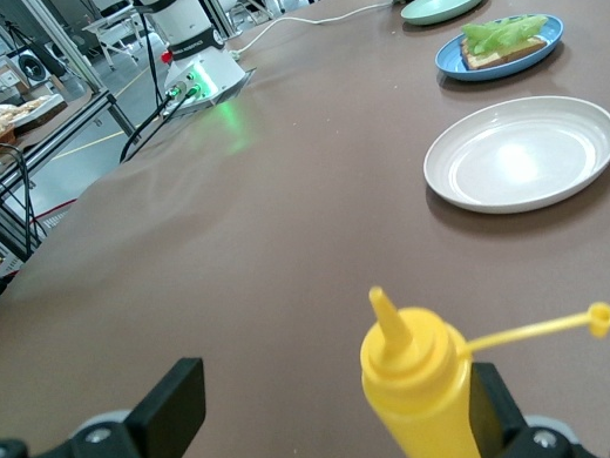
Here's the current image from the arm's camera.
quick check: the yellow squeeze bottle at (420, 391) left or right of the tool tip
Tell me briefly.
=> Measured against the claw, the yellow squeeze bottle at (420, 391) lies right.
